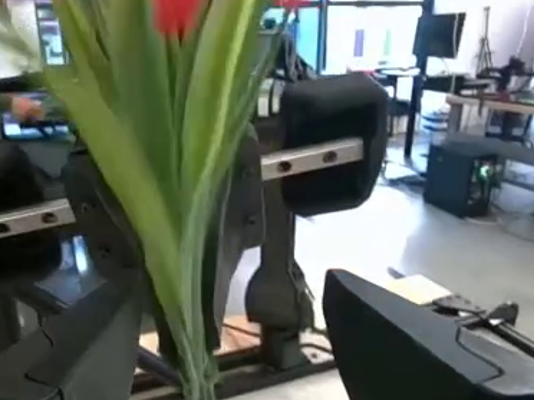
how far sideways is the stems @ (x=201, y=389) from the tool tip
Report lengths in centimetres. left by 1.0
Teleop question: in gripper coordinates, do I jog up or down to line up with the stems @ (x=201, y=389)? down
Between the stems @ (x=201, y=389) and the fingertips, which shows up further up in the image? the fingertips
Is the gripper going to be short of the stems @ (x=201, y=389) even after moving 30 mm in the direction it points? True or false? false
